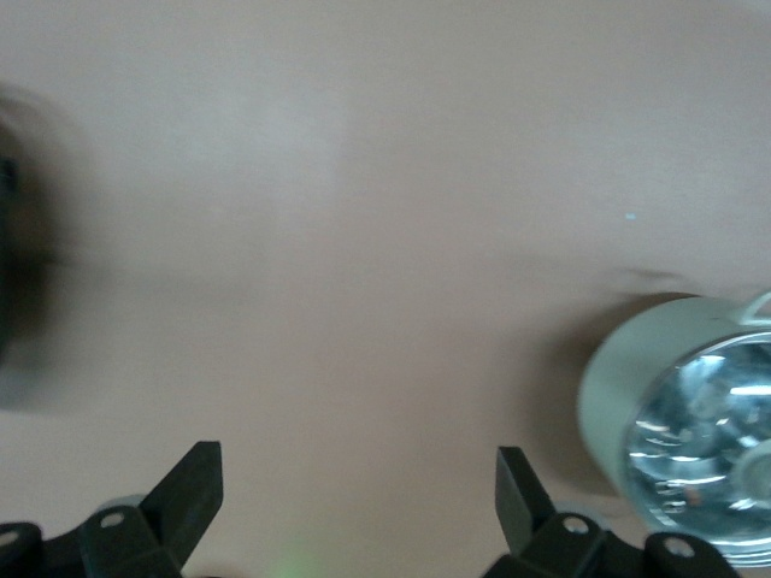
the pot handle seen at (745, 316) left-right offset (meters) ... right by 0.333
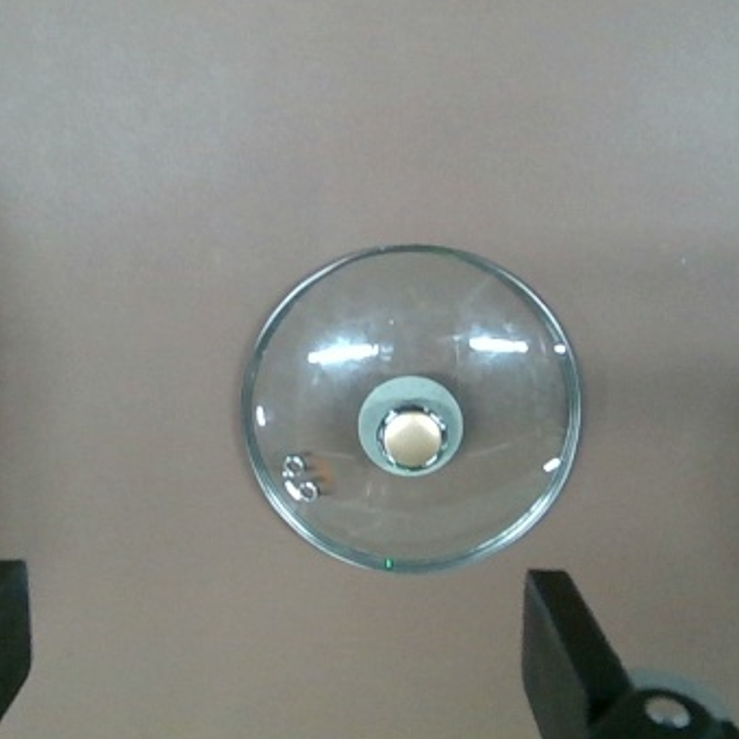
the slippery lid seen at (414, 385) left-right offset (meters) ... right by 0.066
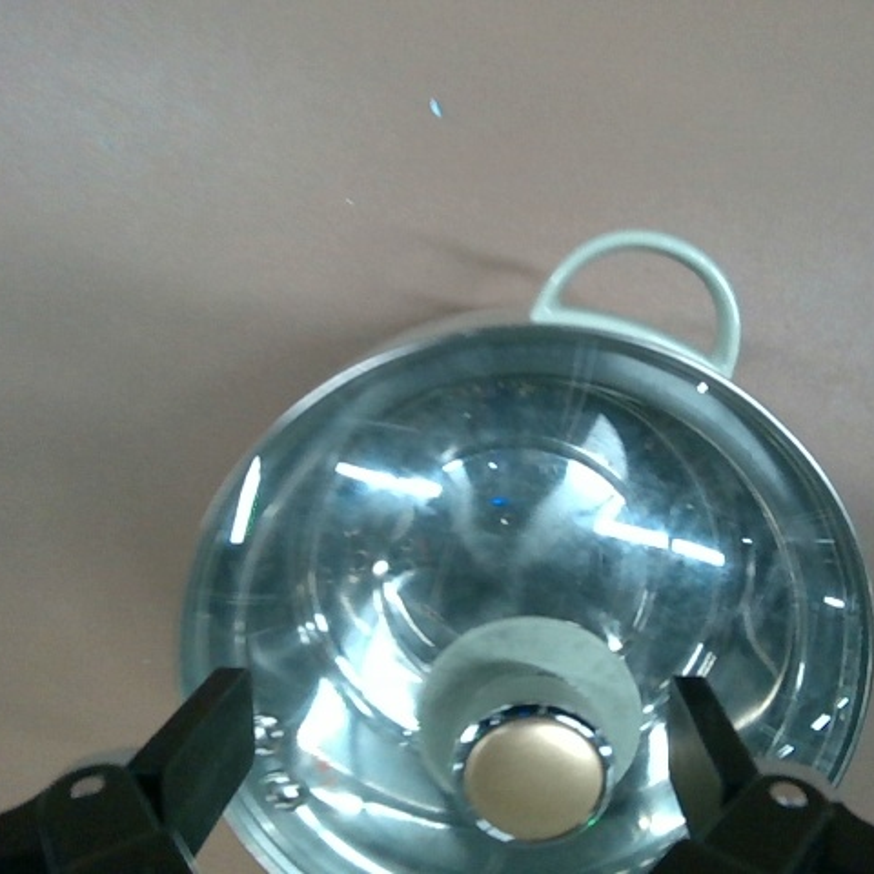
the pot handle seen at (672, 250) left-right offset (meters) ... right by 0.093
